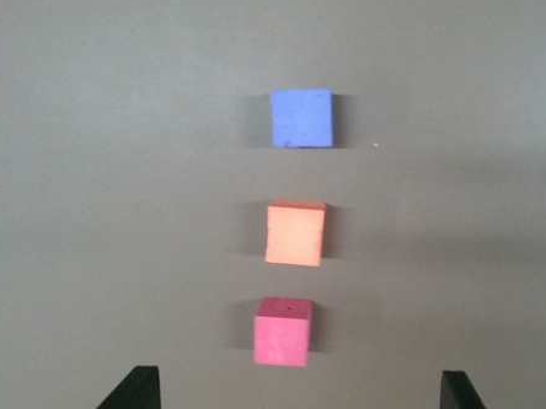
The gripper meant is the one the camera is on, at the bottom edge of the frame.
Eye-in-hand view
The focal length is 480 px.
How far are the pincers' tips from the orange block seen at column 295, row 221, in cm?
About 35.6 cm straight-line.
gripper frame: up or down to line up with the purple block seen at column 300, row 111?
Move up.
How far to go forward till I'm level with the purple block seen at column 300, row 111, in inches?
About 13.5 in along the axis.
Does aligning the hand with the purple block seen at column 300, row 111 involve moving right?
No.
